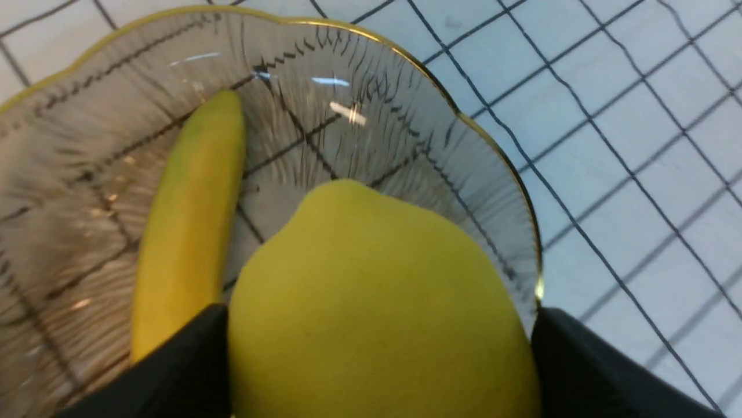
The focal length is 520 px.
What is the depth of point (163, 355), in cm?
9.2
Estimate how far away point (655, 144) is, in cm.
31.3
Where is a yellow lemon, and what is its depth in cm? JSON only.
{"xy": [377, 301], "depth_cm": 9.3}
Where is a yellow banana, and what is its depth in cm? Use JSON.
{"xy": [189, 215], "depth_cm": 20.1}
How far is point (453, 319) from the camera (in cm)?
9.4
